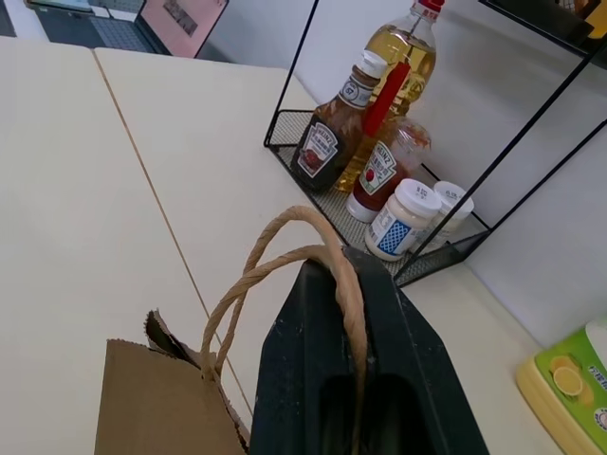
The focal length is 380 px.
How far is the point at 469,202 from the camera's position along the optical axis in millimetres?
483

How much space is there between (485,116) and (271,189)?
312mm

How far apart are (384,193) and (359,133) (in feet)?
0.28

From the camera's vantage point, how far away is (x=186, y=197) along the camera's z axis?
444mm

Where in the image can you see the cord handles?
(284, 260)

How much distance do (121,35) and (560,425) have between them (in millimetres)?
1218

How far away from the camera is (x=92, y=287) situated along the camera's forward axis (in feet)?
1.05

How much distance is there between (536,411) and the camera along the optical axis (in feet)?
1.33

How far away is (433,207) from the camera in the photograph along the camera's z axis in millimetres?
443

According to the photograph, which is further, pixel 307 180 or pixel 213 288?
pixel 307 180

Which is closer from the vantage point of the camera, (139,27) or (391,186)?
(391,186)

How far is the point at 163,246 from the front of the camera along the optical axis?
1.251 feet

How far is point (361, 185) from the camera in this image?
525mm

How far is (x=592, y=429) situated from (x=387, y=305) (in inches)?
17.19

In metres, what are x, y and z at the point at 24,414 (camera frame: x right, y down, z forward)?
(-0.181, 0.124, 0.243)

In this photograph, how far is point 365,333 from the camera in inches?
2.51

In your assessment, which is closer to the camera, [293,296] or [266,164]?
[293,296]

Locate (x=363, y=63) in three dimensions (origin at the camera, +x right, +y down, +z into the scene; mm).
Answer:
(77, -196, 450)

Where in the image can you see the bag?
[165,403]
